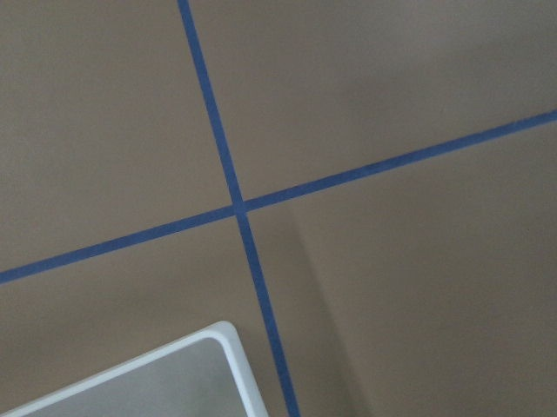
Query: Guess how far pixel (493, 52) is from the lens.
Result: About 38.0 centimetres.
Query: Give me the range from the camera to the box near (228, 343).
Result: About 34.3 centimetres.
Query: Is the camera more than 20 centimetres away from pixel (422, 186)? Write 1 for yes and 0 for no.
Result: 1
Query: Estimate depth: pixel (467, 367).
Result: About 35.3 centimetres.
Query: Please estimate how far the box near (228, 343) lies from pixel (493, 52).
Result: About 36.0 centimetres.
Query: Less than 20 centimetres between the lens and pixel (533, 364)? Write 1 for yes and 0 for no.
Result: 0
